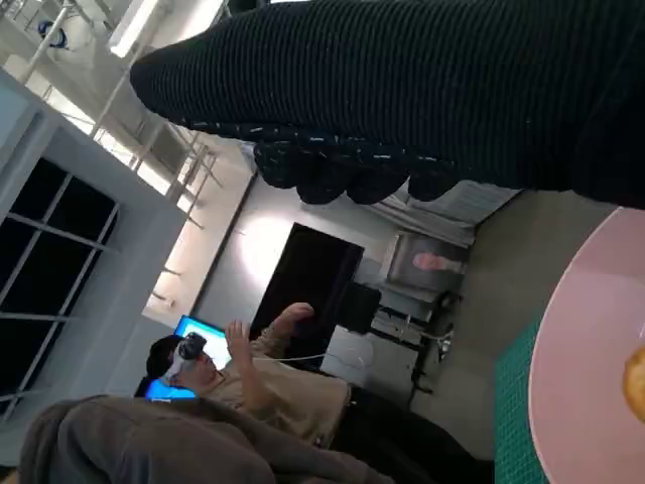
lens-to-surface at 507,174 distance: 0.069 m
the surface at 348,47 depth estimate: 0.073 m
the surface at 603,418 depth from viewpoint: 0.245 m
distance camera to the surface at 533,148: 0.064 m
range the surface at 507,174 to the surface at 241,36: 0.058 m
the surface at 241,36 distance from viewpoint: 0.081 m
distance between the surface at 533,148 and the surface at 431,21: 0.028 m
